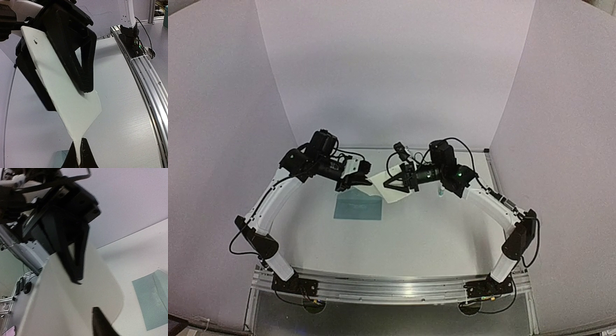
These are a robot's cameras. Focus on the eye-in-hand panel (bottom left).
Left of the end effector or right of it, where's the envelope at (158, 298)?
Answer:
right
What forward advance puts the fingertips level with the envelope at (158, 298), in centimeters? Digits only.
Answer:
16.9
